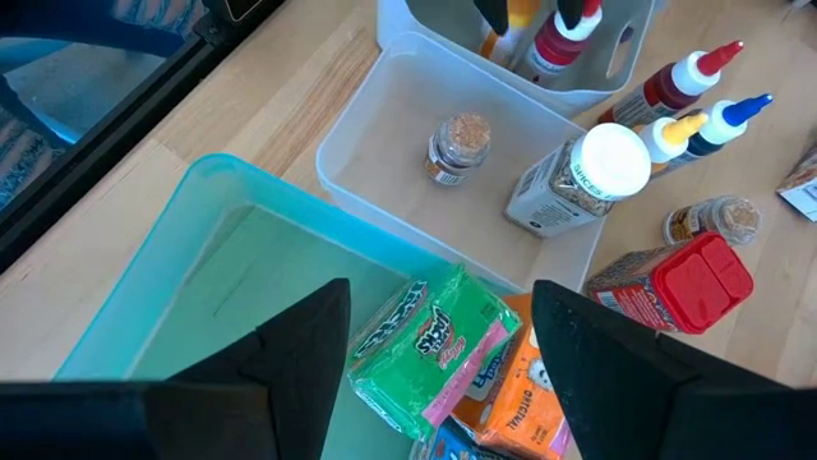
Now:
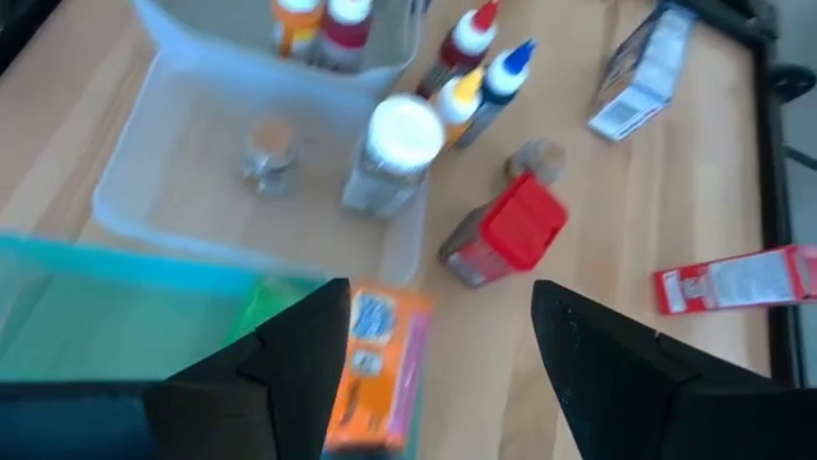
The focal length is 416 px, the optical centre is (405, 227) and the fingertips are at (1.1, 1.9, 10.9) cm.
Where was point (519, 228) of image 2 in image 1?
[697, 288]
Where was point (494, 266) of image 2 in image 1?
[657, 318]
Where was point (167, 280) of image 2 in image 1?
[342, 237]
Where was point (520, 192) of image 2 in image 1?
[704, 250]
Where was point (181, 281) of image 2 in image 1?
[354, 241]
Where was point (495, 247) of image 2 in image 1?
[666, 300]
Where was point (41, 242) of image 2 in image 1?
[258, 173]
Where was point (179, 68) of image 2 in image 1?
[403, 53]
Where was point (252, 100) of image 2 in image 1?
[450, 94]
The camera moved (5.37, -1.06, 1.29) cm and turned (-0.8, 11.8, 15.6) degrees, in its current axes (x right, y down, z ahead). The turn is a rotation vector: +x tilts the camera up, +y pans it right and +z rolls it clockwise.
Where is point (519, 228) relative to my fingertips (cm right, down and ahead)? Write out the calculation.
In image 1: (697, 288)
Lens distortion: small
Without the rotation = (697, 288) rotated by (0.8, -11.8, -15.6) degrees = (589, 215)
Parallax in x = 589 - 519 = 70 px
Pixels from centre = 589 - 405 = 184 px
Depth = (focal length * move right - pixels from centre * move ahead) / parallax = (416 * 5.37 - 184 * 1.29) / 70 = (2233.92 - 237.36) / 70 = 1996.56 / 70 = 28.5 cm
Right of the camera = (x - centre x) * depth / focal length = (519 - 405) * 28.5 / 416 = 7.8 cm
Down from the camera = (y - centre y) * depth / focal length = (228 - 227) * 28.5 / 416 = 0.1 cm
Offset = (right, down, depth) - fingertips = (7.8, 0.1, 28.5) - (1.1, 1.9, 10.9) = (6.7, -1.8, 17.6) cm
Is that point where the fingertips would close? no
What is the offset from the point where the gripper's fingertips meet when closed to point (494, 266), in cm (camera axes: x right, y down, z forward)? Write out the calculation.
In image 1: (657, 318)
Lens distortion: small
Without the rotation = (657, 318) rotated by (0.8, -11.8, -15.6) degrees = (564, 250)
Parallax in x = 564 - 494 = 70 px
Pixels from centre = 564 - 405 = 159 px
Depth = (focal length * move right - pixels from centre * move ahead) / parallax = (416 * 5.37 - 159 * 1.29) / 70 = (2233.92 - 205.11) / 70 = 2028.81 / 70 = 29.0 cm
Right of the camera = (x - centre x) * depth / focal length = (494 - 405) * 29.0 / 416 = 6.2 cm
Down from the camera = (y - centre y) * depth / focal length = (266 - 227) * 29.0 / 416 = 2.7 cm
Offset = (right, down, depth) - fingertips = (6.2, 2.7, 29.0) - (1.1, 1.9, 10.9) = (5.1, 0.8, 18.1) cm
Is that point where the fingertips would close? no
